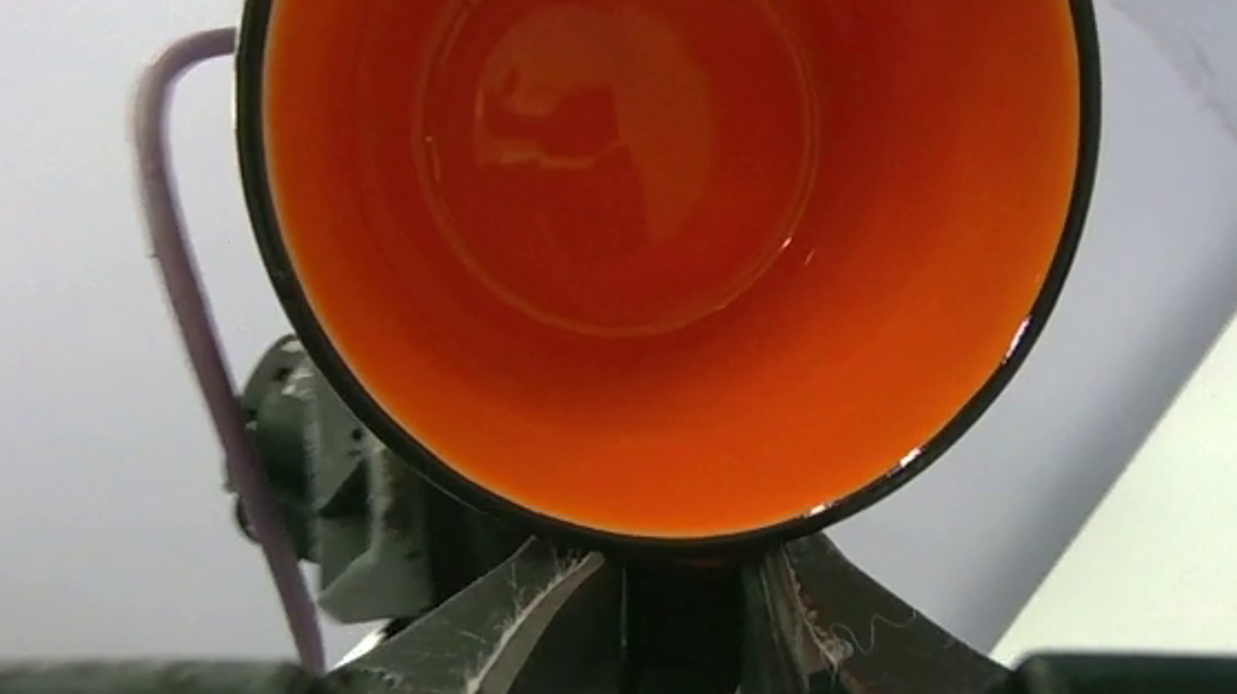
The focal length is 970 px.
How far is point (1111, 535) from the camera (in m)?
0.750
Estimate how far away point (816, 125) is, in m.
0.148
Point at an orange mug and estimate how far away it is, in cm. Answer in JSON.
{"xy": [670, 96], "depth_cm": 14.9}
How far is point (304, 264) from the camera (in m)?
0.097
